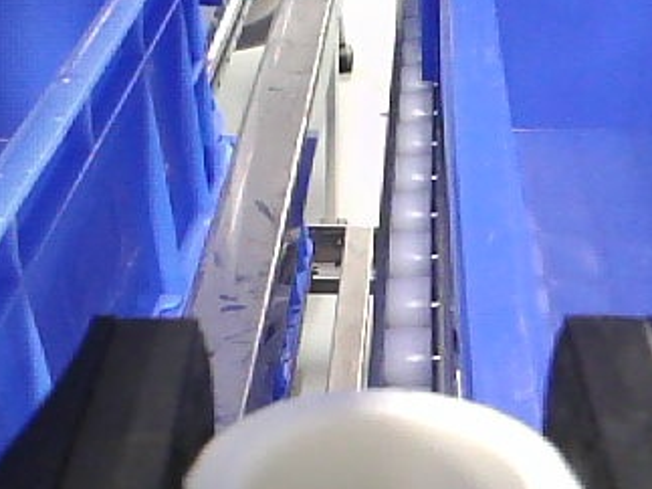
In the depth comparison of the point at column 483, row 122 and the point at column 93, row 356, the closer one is the point at column 93, row 356.
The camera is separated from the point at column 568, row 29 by 51.5 cm.
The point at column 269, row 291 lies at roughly 44.9 cm from the camera.
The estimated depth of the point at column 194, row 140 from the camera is 49.0 cm.
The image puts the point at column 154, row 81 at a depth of 42.0 cm.
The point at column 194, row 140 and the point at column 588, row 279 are 20.1 cm apart.
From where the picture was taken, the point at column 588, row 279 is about 46.3 cm away.
